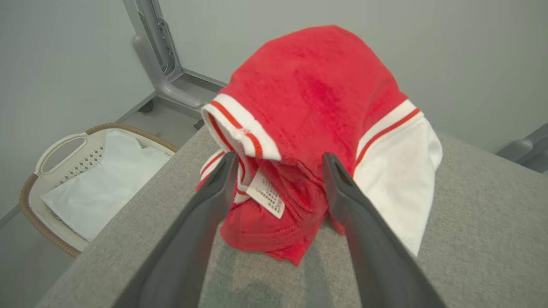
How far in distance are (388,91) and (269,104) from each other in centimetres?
9.1

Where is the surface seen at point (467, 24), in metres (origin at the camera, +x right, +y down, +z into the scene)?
(0.327, -0.207, 0.333)

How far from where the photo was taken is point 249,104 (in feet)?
0.38

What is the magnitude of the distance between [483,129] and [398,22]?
0.31 m

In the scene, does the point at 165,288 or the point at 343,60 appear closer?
the point at 165,288

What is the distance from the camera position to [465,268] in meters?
0.14

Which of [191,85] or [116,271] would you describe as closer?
[116,271]

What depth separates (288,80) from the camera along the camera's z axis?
122 mm

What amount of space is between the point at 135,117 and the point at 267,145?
0.70 meters

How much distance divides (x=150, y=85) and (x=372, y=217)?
2.288ft

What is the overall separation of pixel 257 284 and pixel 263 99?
4.58 inches

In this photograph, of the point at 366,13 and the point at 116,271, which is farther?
the point at 366,13

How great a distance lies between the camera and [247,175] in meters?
0.12

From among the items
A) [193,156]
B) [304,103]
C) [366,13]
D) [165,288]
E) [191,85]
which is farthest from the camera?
[191,85]

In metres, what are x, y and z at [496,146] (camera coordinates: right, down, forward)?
(0.507, -0.001, 0.453)

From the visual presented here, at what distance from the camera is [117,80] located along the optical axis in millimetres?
511

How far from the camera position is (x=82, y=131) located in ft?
1.55

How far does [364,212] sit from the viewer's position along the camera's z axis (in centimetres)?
7.1

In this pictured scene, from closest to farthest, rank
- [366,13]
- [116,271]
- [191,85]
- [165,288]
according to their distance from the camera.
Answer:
[165,288], [116,271], [366,13], [191,85]

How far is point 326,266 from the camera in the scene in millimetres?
139

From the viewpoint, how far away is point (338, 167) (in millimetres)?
94

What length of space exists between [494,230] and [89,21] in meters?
0.69

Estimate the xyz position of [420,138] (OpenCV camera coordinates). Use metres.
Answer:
(0.106, -0.006, 0.149)
